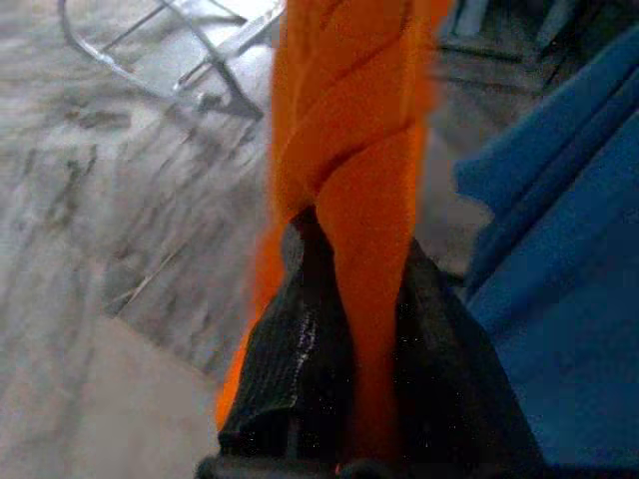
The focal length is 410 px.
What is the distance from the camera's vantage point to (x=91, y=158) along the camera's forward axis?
974mm

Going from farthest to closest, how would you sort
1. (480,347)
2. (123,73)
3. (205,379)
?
(123,73), (205,379), (480,347)

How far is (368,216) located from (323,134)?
0.059ft

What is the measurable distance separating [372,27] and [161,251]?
34.09 inches

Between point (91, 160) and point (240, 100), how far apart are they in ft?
1.27

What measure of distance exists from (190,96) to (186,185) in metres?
0.29

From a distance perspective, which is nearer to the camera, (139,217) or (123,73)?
(139,217)

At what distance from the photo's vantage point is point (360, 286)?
61mm

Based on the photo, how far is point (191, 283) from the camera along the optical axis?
0.82 metres

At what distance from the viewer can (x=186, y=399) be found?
0.71 metres

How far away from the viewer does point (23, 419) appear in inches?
26.80

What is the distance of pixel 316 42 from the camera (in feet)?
0.24

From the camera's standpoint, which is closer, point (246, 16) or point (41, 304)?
point (41, 304)

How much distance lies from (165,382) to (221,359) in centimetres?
10.4

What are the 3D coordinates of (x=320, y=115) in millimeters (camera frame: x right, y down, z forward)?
(0, -21, 70)

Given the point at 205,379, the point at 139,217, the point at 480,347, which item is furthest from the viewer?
the point at 139,217

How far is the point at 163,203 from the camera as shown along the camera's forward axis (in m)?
0.92

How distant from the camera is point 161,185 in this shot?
0.94m

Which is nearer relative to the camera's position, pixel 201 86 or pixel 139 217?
pixel 139 217

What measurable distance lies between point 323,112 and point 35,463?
833 mm

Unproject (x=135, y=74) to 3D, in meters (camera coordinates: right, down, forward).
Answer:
(-0.518, -0.450, 1.131)

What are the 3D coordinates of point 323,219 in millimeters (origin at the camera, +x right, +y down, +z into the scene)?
(1, -3, 68)

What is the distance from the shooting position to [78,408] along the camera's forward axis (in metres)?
0.69
